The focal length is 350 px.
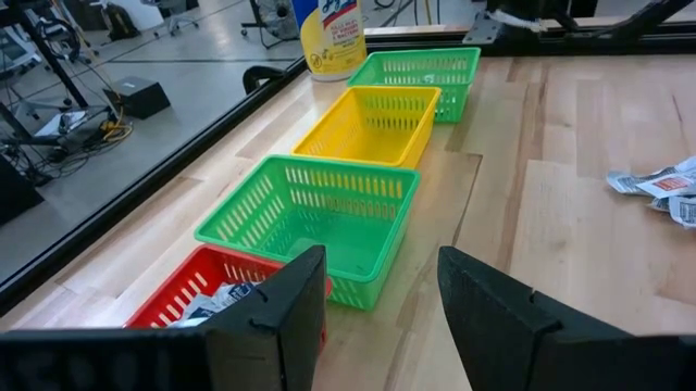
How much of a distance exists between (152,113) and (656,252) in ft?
10.966

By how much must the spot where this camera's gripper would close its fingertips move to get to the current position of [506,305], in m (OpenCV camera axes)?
(0.020, 0.002, -0.042)

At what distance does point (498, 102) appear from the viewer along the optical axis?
455 mm

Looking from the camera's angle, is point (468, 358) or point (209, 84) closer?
point (468, 358)

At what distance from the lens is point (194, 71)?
357.5 centimetres

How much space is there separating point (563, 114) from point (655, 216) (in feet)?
0.572

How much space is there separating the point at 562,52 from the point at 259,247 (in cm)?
52.5

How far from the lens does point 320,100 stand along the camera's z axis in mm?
552

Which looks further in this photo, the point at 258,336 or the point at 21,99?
the point at 21,99

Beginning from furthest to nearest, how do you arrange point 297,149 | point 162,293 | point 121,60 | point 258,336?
1. point 121,60
2. point 297,149
3. point 162,293
4. point 258,336

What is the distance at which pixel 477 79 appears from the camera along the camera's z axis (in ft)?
1.686

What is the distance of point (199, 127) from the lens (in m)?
2.556

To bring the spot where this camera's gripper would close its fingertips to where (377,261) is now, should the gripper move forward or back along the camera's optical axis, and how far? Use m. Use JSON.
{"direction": "forward", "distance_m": 0.111}

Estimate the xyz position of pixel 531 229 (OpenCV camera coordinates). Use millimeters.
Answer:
(149, 26, 289)

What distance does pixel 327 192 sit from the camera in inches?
13.01

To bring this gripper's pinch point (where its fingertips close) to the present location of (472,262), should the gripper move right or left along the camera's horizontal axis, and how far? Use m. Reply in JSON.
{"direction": "right", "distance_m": 0.022}

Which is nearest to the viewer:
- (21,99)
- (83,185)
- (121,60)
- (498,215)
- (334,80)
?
(498,215)

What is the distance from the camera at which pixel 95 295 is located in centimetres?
31.8

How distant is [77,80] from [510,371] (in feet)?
13.511

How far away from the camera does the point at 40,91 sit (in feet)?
10.925

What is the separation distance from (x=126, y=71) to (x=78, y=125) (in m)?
1.634

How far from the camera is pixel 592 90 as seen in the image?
0.438 m

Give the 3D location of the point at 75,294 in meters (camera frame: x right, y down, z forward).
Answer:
(-0.256, 0.089, 0.323)

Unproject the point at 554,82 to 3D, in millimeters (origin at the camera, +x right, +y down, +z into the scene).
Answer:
(274, -158, 472)

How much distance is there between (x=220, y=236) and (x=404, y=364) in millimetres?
172

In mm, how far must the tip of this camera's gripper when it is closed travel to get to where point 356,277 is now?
107
